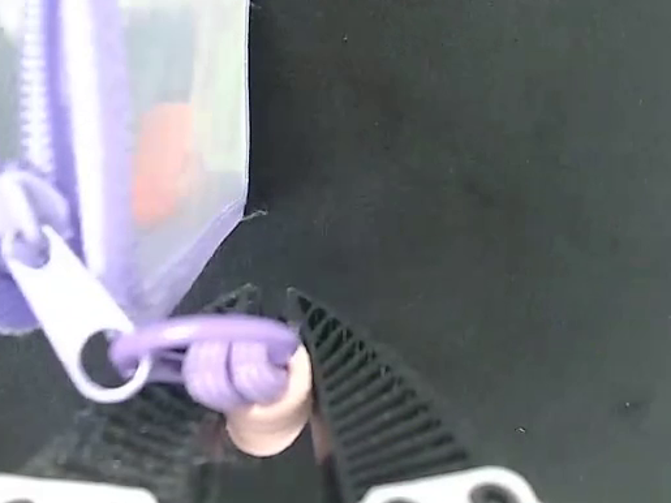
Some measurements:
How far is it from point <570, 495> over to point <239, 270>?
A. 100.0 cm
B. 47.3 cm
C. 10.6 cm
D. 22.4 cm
D. 22.4 cm
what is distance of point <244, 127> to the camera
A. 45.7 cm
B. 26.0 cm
B. 26.0 cm
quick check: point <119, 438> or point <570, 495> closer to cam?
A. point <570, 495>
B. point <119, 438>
B. point <119, 438>
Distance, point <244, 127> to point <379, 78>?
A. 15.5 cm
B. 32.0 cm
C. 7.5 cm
C. 7.5 cm
